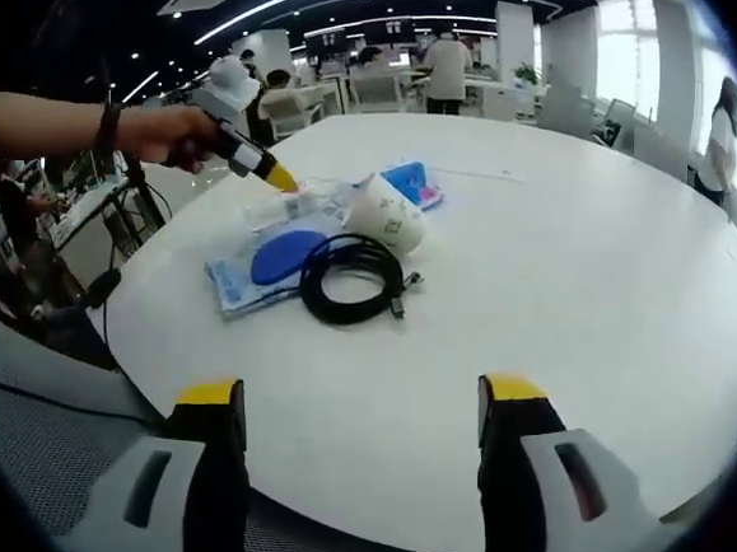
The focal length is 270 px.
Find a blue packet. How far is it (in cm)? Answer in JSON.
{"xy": [410, 182], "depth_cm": 40.6}
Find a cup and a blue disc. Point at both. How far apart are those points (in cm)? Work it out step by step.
Cup: at (387, 219), depth ≈ 28.0 cm
Blue disc: at (265, 263), depth ≈ 32.6 cm
Offset across the image ≈ 15.5 cm
Depth offset = 32.6 − 28.0 = 4.6 cm
Total distance = √(offset across the image² + depth offset²) = √(15.5² + 4.6²) = 16.2 cm
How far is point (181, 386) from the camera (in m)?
0.215
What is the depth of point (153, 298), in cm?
32.2
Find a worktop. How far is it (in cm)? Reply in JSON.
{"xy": [559, 258], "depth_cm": 27.9}
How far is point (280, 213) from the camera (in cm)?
44.4
